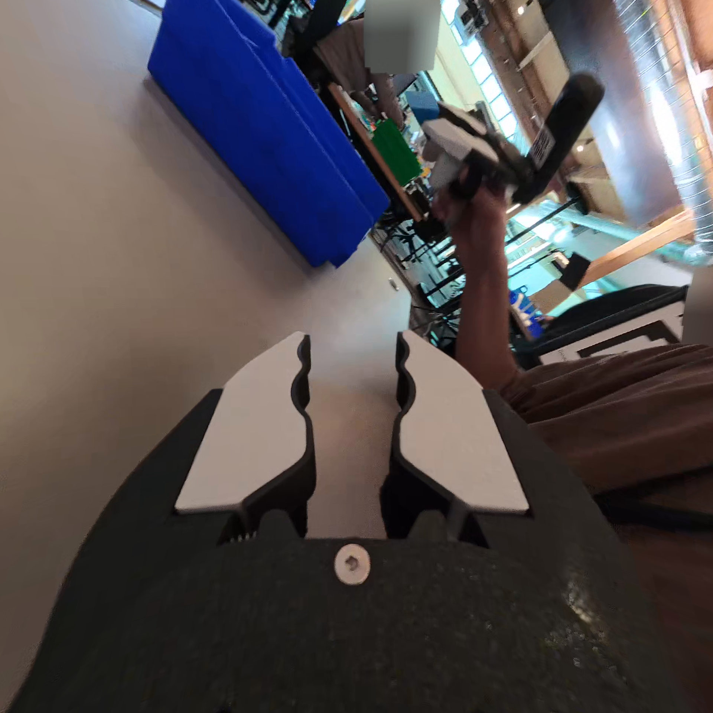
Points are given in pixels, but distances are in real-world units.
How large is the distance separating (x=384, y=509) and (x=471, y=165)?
361mm

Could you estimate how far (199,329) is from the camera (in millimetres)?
215

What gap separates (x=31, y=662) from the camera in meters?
0.100

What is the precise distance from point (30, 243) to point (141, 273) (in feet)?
0.168

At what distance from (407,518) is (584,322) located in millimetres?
942

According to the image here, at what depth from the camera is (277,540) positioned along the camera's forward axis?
5.2 cm

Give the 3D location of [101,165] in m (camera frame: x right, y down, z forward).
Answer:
(-0.186, -0.140, 0.218)

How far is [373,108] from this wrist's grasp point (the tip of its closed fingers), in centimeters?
257.2

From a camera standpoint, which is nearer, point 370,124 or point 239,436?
point 239,436

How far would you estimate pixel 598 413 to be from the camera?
12.74 inches

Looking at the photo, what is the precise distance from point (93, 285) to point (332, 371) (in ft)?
0.665

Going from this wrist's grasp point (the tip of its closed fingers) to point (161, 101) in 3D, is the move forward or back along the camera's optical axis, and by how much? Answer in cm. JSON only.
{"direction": "forward", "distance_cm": 17.0}

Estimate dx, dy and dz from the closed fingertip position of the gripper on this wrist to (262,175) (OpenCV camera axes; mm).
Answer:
(-109, -201, 206)

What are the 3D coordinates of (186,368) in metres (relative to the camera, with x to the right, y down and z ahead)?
(-0.110, 0.008, 0.193)

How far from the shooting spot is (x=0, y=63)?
0.194 m

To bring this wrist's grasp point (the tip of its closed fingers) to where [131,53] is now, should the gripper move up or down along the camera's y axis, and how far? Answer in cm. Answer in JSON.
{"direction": "up", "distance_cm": 30.9}

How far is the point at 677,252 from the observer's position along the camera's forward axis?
353.6 cm

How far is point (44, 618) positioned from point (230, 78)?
42.0 cm

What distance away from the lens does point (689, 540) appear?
233mm

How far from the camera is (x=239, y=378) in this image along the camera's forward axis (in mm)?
96

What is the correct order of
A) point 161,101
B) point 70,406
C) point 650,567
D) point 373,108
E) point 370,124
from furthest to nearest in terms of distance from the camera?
1. point 373,108
2. point 370,124
3. point 161,101
4. point 650,567
5. point 70,406

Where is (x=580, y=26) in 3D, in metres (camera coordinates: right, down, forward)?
(2.105, -3.108, 2.815)

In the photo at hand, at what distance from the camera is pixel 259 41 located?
41.2cm

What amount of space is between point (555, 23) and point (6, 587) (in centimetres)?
470.6

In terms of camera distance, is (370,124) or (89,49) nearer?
(89,49)

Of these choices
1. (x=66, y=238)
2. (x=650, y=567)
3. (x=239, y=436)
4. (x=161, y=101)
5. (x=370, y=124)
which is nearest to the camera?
(x=239, y=436)

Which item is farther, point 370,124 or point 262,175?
point 370,124
